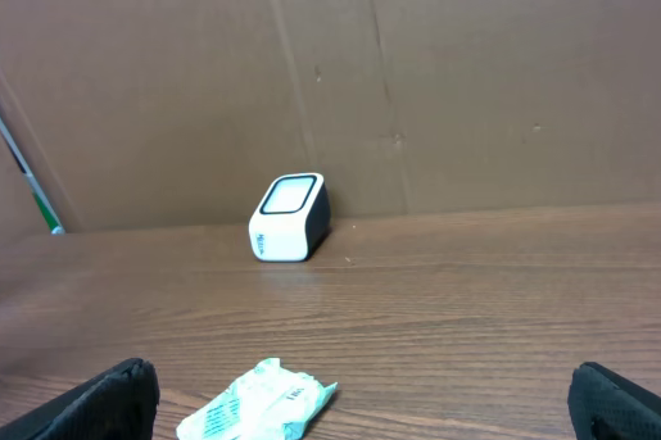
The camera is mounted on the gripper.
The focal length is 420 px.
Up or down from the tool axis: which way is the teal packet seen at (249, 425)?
For pointing at the teal packet seen at (249, 425), the required vertical shift in the end effector's frame is down.

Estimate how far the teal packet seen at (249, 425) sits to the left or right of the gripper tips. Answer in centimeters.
Roughly 9.0 centimeters left for the teal packet seen at (249, 425).

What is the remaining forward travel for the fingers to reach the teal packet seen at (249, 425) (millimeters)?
Roughly 141 millimeters.

